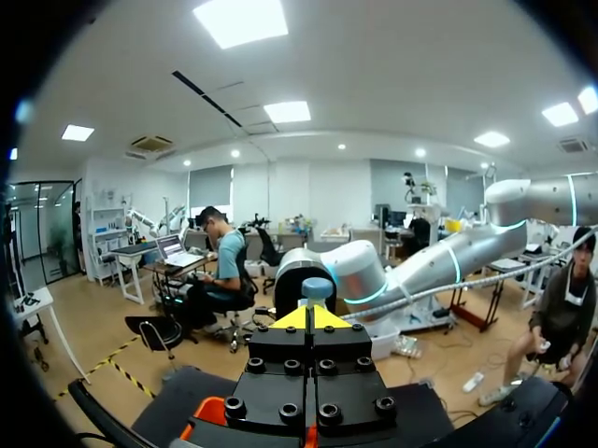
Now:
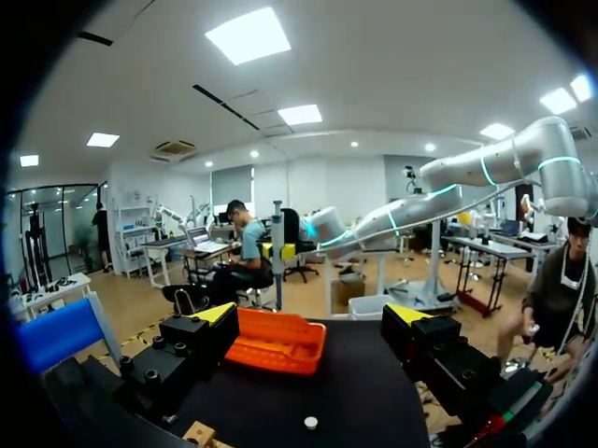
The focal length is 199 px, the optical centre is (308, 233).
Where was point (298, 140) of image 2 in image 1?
[283, 140]
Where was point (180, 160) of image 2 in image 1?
[157, 157]
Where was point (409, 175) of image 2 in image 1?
[408, 182]
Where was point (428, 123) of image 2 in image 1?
[422, 128]
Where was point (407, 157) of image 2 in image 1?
[396, 162]
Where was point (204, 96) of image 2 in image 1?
[184, 85]
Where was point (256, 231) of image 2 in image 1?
[234, 246]
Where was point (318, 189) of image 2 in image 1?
[300, 193]
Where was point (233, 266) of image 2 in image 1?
[208, 284]
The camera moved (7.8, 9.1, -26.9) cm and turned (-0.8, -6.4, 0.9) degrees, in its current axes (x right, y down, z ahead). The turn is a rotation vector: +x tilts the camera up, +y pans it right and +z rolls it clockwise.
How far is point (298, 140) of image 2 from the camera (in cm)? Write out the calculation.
Same point in image 1: (283, 140)
Lens distortion: too large to triangulate
Depth ≈ 373.1 cm
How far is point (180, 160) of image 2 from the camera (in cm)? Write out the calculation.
Same point in image 1: (157, 157)
Lens distortion: too large to triangulate
Depth ≈ 388.3 cm
